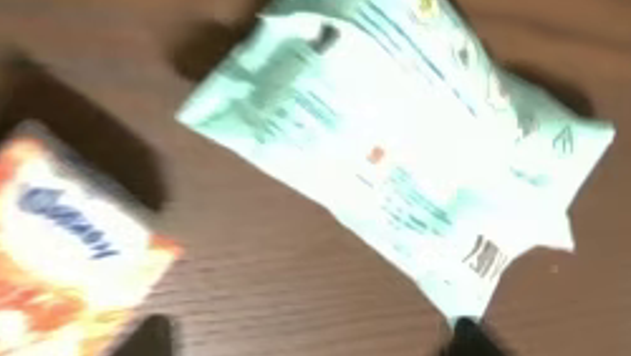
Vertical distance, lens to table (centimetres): 23.8
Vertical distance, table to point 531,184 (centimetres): 2.4
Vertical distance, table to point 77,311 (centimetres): 3.1
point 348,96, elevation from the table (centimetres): 3.3
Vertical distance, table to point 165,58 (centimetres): 0.0
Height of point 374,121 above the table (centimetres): 3.4
